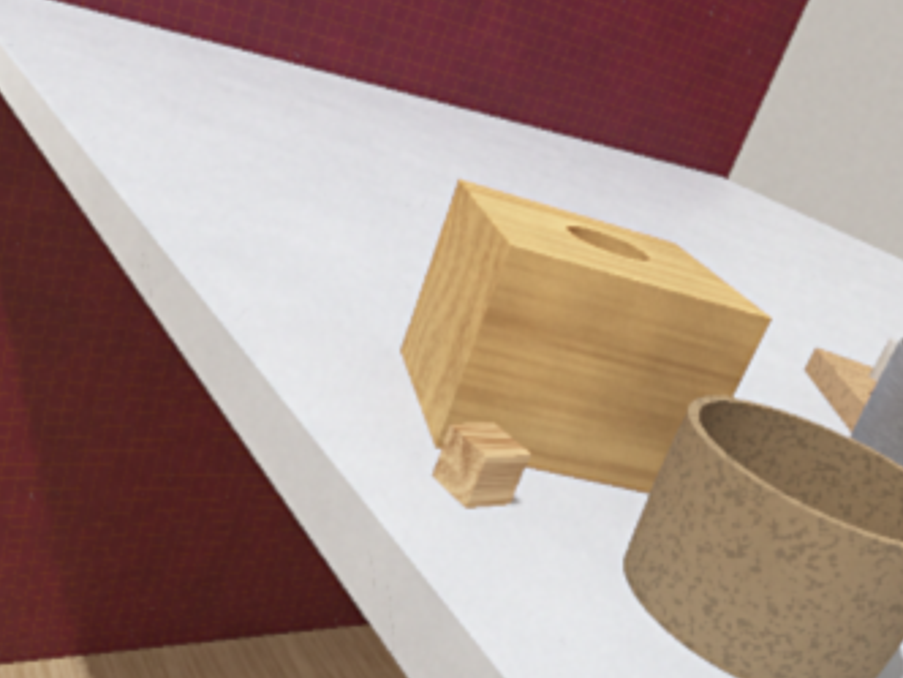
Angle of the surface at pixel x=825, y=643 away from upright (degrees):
3
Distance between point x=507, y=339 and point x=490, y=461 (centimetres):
4.2
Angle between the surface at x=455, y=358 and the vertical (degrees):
1
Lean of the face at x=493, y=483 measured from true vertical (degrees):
0
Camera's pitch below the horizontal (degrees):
18
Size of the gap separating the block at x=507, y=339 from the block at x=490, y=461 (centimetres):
1.1
